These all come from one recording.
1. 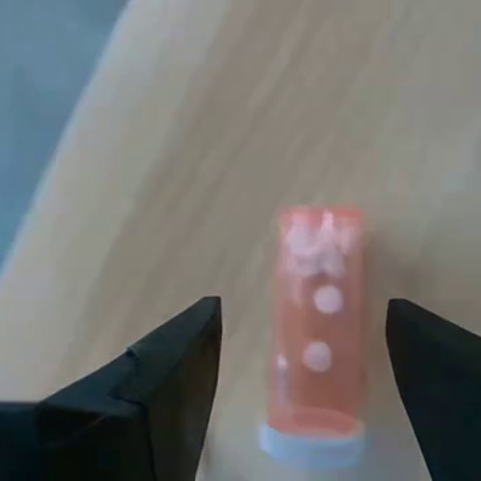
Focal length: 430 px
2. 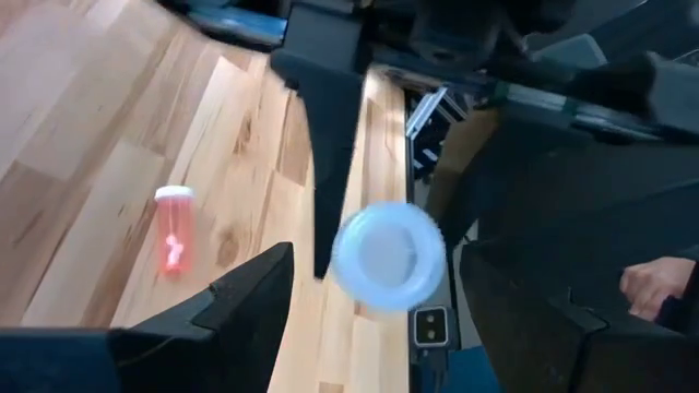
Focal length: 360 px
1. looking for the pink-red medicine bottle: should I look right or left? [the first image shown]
right
